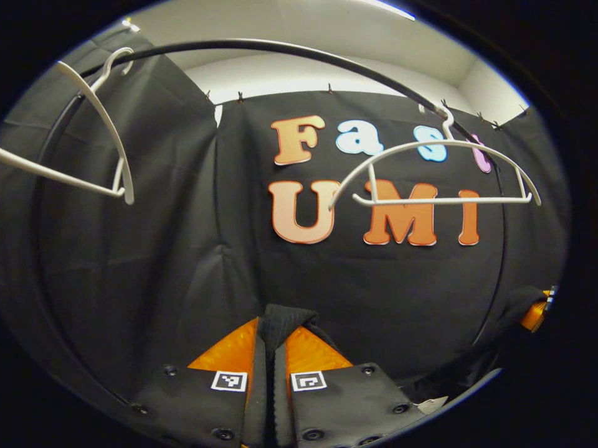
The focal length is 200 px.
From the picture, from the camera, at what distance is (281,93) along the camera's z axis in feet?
3.073

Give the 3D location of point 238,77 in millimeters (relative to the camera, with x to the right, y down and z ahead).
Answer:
(-375, -1205, 1006)

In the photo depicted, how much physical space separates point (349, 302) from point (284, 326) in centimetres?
84.1

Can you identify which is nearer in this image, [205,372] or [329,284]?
[205,372]

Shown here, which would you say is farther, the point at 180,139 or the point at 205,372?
the point at 180,139

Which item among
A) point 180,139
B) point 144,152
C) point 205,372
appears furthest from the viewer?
point 180,139

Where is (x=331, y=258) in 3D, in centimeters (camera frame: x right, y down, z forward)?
(15.0, 17.5, 87.6)

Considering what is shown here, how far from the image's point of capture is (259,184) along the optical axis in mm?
965

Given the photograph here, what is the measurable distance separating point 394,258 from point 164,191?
101.3cm

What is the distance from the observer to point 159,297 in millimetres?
565

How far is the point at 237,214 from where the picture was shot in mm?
974

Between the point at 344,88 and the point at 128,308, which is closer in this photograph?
the point at 128,308

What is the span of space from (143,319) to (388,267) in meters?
1.021

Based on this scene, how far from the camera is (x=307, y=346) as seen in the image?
0.092 meters

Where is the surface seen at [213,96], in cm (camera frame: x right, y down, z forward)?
(-53.9, -100.2, 100.4)

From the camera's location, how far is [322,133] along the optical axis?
2.878ft

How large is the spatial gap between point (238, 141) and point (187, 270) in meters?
0.809

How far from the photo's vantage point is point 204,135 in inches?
34.21

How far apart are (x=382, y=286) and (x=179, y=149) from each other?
1.137 meters

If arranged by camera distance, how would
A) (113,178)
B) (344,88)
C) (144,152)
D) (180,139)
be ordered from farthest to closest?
1. (344,88)
2. (180,139)
3. (144,152)
4. (113,178)

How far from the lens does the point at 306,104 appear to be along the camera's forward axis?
89.9cm

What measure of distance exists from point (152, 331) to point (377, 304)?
0.965m

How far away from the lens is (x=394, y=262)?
82.3cm
